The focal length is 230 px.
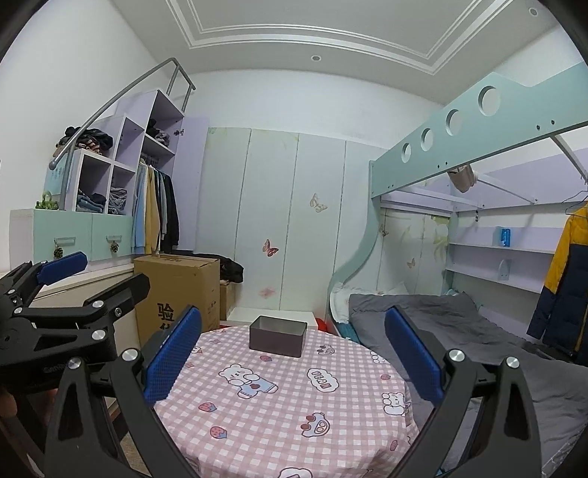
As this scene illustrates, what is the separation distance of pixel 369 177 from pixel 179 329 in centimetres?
191.8

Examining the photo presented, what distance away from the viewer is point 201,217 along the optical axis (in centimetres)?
174.1

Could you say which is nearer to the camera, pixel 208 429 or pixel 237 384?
pixel 208 429

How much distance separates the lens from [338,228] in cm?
179.7

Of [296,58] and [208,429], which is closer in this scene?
[208,429]

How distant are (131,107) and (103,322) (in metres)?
1.751

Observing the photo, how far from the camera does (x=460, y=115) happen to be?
0.654 metres

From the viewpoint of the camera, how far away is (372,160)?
1760 mm

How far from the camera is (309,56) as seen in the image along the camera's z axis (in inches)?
61.68

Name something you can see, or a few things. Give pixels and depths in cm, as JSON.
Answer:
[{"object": "table", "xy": [274, 426], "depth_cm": 28.7}]

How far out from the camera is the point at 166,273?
103.5 cm

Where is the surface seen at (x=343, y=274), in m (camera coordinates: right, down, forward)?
(0.391, 0.277, 1.783)

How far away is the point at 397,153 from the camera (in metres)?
1.272

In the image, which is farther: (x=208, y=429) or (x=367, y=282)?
(x=367, y=282)

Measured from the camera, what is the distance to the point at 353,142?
5.899 feet

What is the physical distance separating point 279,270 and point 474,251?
1.645 m

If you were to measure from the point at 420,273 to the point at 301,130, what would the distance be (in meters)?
1.613

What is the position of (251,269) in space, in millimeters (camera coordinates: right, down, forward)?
(-331, 240, 1775)
